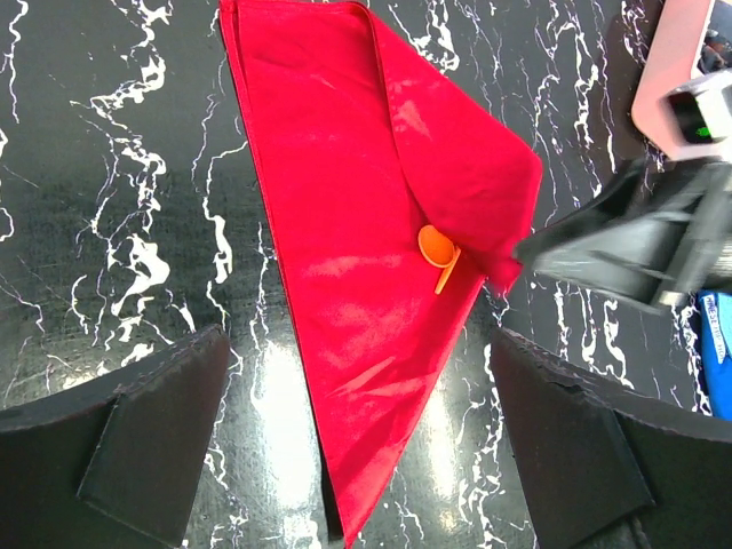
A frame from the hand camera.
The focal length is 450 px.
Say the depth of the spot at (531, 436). 11.4cm
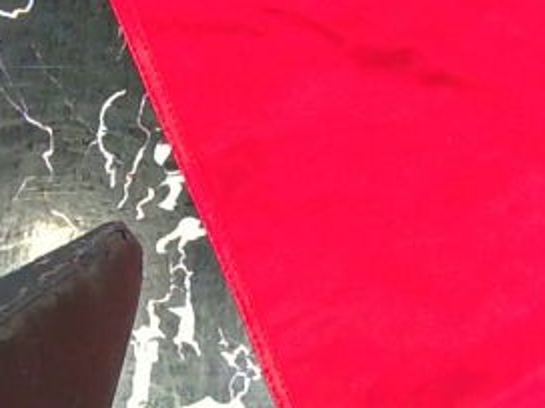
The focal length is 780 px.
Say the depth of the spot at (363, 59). 34.3cm
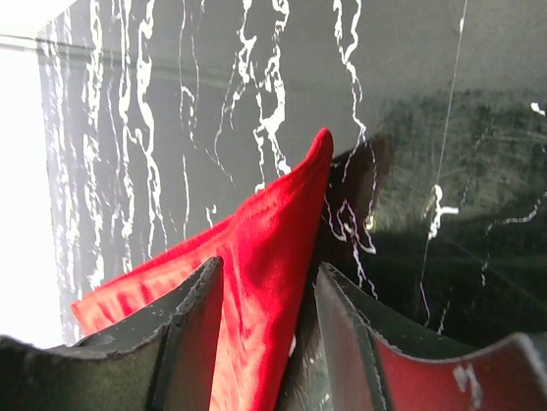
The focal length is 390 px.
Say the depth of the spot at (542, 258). 9.4cm
